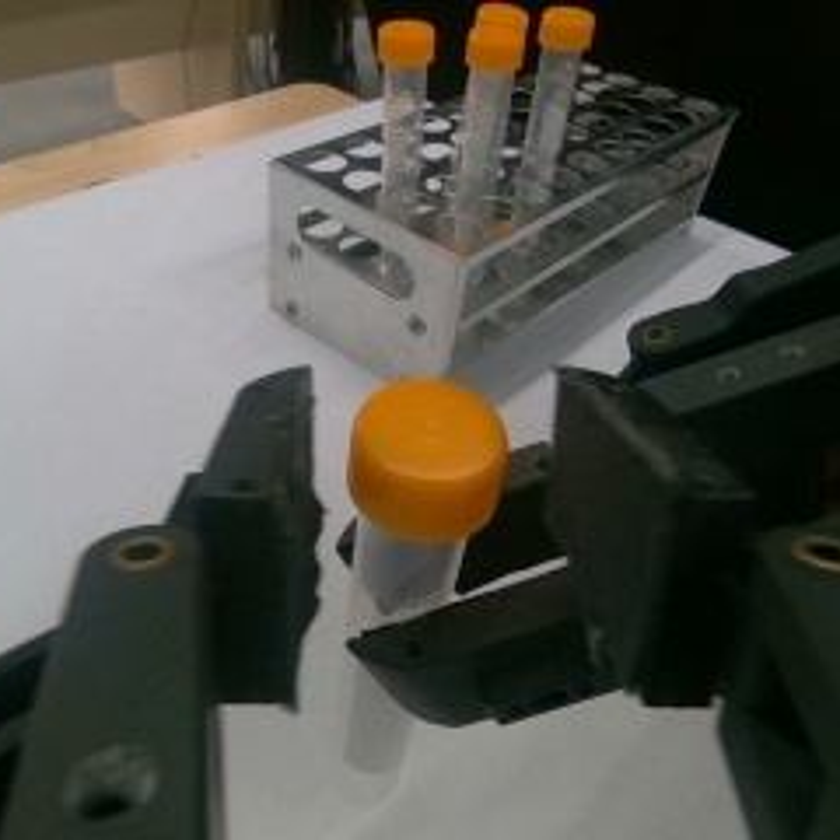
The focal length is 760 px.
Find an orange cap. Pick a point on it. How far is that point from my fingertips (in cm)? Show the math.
Where the fingertips would meet: pixel (426, 463), depth ~ 11.2 cm
Orange cap: pixel (425, 467), depth ~ 8.9 cm
Ahead = object depth - fingertip depth = 8.9 - 11.2 = -2.3 cm
Right of the fingertips ~ -0.2 cm
Down from the fingertips ~ -0.1 cm
Distance = sqrt(ahead**2 + right**2 + down**2) = sqrt((-2.3)**2 + (-0.2)**2 + (-0.1)**2) = 2.3 cm
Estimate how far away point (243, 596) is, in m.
0.08
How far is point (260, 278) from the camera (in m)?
0.38
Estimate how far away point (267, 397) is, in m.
0.10
